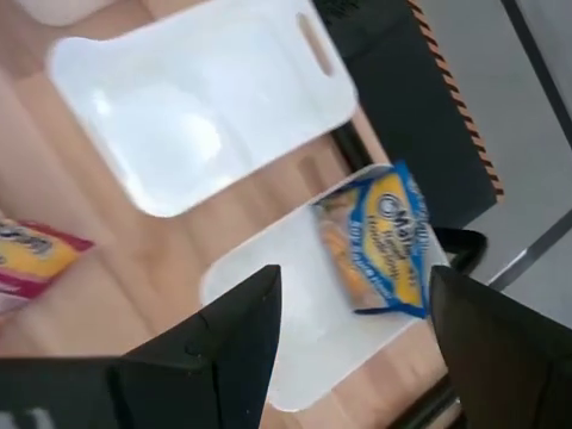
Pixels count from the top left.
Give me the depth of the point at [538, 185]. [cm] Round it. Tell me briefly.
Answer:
Measured from the camera, the point at [538, 185] is 142cm away.
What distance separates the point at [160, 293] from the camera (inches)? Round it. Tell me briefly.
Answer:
Along the camera's viewing axis, the point at [160, 293] is 14in out.
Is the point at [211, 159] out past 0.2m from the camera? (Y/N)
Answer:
Y
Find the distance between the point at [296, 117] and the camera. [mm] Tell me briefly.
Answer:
Looking through the camera, the point at [296, 117] is about 381mm away.
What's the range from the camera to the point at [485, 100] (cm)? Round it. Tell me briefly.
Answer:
The camera is separated from the point at [485, 100] by 137cm.
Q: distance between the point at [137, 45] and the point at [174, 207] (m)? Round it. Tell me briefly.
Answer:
A string stretched from the point at [137, 45] to the point at [174, 207] would measure 0.15m.
